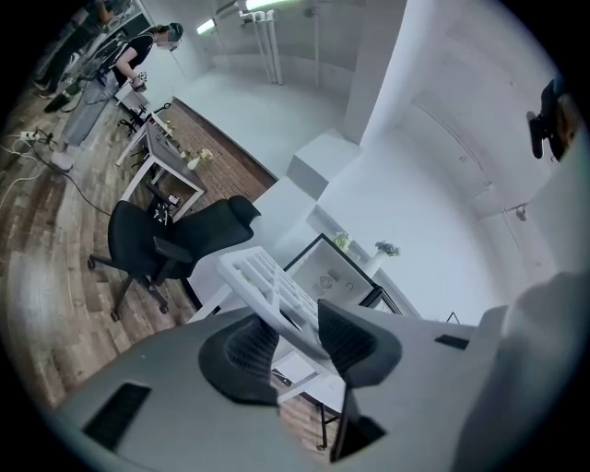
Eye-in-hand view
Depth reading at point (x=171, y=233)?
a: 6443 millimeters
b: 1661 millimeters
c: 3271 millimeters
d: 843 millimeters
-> d: 843 millimeters
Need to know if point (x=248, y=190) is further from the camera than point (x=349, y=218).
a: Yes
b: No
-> a: Yes
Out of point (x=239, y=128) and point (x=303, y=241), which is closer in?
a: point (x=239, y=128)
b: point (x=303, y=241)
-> b: point (x=303, y=241)
